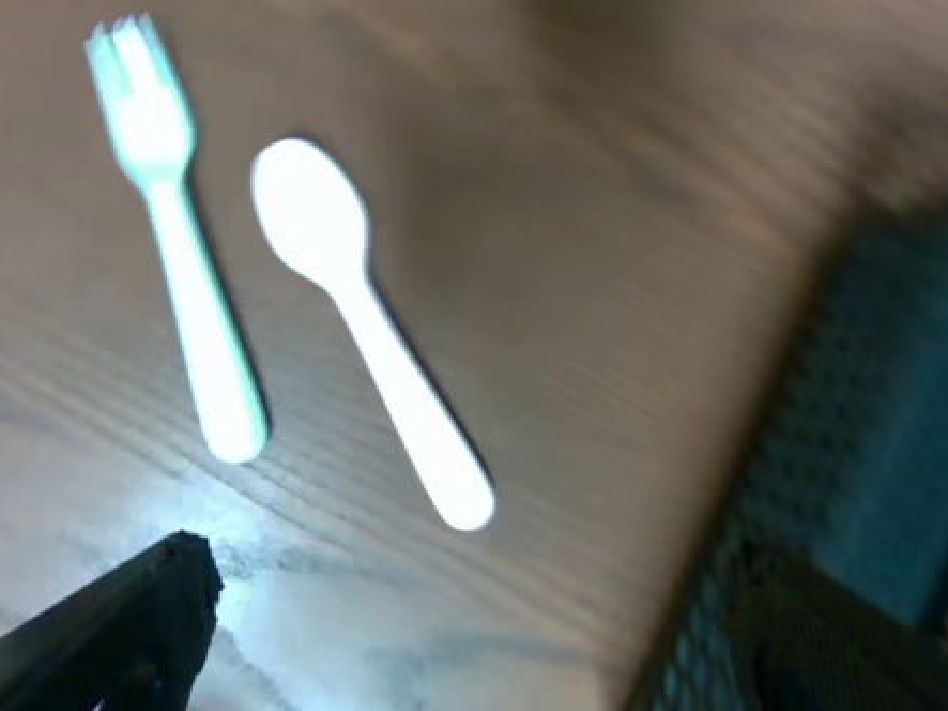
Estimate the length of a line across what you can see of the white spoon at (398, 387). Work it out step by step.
True size: about 16.4 cm
Edge pixels: (276, 144), (469, 529)
Size in pixels = sqrt((469 - 276)^2 + (529 - 144)^2) = 431 px
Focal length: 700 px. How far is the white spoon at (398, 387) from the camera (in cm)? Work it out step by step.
Depth = focal length * true size / size in pixels = 700 * 16.4 / 431 = 26.6 cm
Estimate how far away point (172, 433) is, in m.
0.259
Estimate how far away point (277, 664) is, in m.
0.264
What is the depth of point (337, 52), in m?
0.265
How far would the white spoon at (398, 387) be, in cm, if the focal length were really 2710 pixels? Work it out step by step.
Depth = focal length * true size / size in pixels = 2710 * 16.4 / 431 = 103.1 cm
